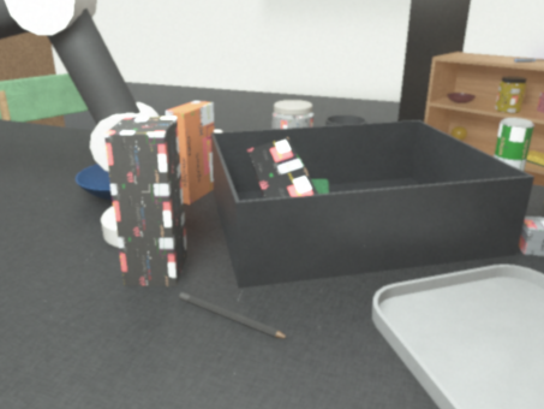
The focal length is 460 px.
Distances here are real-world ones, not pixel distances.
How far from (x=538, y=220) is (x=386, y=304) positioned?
29.2cm

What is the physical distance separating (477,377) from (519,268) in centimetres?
20.7

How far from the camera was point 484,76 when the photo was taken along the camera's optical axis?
1905 millimetres

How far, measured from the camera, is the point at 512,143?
32.38 inches

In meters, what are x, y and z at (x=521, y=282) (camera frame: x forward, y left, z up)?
(0.608, -0.319, -0.098)

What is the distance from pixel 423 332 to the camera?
51.9cm

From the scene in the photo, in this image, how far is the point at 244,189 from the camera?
2.831 ft

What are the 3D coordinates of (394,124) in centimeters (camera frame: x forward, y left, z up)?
(87.6, -23.1, 15.2)

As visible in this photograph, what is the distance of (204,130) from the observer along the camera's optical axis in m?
0.814

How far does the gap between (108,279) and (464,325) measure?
0.437m

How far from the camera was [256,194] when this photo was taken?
2.805 ft

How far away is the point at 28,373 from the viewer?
1.511ft

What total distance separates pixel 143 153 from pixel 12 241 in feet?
1.072

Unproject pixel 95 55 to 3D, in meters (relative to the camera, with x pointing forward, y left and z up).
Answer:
(0.587, 0.231, 0.194)

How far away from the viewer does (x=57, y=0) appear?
537mm

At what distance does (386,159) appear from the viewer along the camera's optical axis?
35.56 inches
